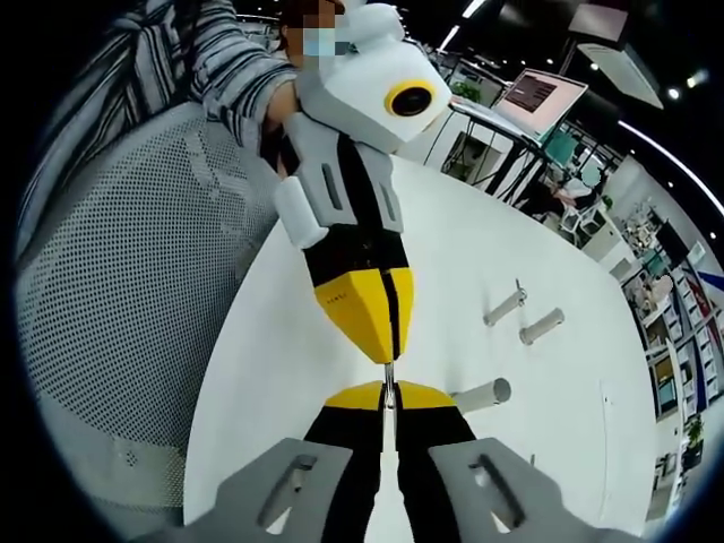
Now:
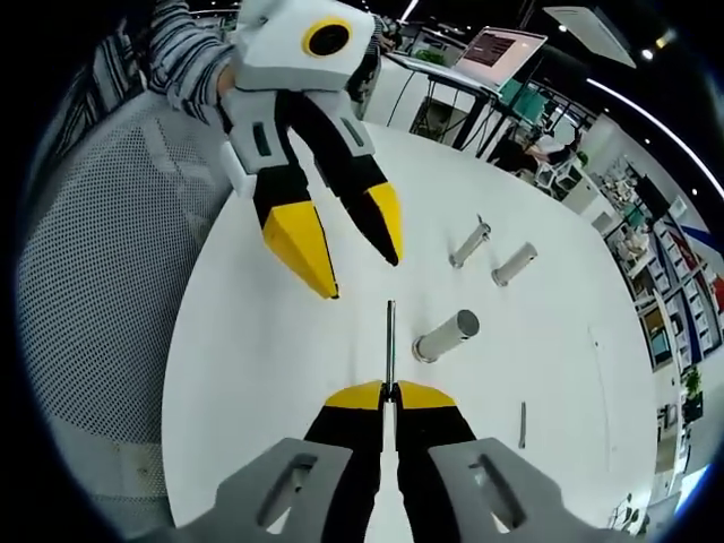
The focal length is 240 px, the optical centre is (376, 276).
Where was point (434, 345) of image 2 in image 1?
[467, 403]
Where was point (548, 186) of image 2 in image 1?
[572, 230]
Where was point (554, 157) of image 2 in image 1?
[581, 202]
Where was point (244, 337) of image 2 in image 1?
[286, 380]
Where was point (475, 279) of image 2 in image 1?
[505, 339]
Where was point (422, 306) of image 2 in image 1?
[456, 363]
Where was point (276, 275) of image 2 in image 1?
[322, 321]
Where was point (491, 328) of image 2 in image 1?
[514, 386]
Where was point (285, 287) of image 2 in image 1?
[330, 335]
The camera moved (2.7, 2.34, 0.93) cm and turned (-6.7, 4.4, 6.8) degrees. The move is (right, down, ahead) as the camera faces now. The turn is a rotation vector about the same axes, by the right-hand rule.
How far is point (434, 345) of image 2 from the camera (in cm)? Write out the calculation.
Match in image 1: (467, 403)
Lens distortion: too large to triangulate
Depth by eye ≈ 17.0 cm
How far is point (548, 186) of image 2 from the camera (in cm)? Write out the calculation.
Match in image 1: (572, 230)
Lens distortion: too large to triangulate
Depth by eye ≈ 191.4 cm
